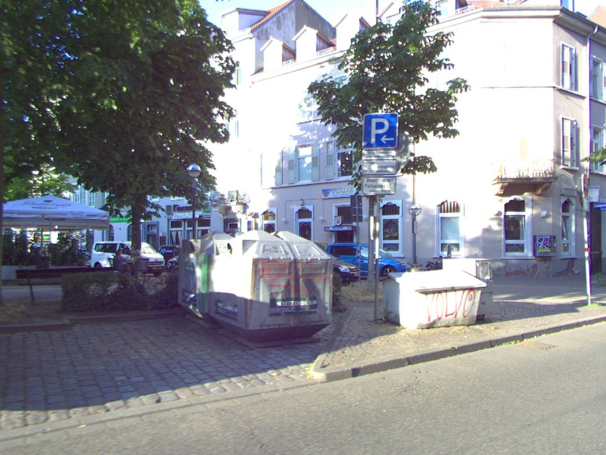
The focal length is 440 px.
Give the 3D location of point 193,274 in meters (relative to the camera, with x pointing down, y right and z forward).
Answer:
(0.78, -1.91, 7.48)

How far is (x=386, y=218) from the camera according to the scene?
2902cm

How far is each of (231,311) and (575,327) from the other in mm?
6388

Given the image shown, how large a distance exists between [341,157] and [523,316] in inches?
897

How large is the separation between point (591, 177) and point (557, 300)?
1886 cm

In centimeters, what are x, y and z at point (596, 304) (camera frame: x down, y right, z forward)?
(174, 681, 1095)

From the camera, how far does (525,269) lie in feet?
78.4

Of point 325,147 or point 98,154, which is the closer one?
point 98,154

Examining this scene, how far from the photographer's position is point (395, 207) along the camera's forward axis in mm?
26220

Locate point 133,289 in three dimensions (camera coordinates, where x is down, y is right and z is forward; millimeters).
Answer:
(1203, -3408, 8492)

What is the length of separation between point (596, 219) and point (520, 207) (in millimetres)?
6763

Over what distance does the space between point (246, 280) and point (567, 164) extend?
24.5 m

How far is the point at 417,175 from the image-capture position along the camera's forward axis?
25.5 metres

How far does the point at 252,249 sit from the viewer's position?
612cm

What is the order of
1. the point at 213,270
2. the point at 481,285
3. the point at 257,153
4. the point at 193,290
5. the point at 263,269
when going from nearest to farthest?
the point at 263,269, the point at 213,270, the point at 193,290, the point at 481,285, the point at 257,153

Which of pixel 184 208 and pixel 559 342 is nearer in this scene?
pixel 559 342

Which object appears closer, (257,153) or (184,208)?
(257,153)

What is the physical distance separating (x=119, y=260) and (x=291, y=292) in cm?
1320

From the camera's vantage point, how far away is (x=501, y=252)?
23812mm

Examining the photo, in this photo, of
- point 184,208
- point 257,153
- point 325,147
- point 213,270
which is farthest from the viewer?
point 184,208

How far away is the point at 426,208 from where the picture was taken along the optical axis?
2521 cm

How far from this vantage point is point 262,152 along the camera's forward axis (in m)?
31.4

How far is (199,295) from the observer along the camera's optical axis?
289 inches
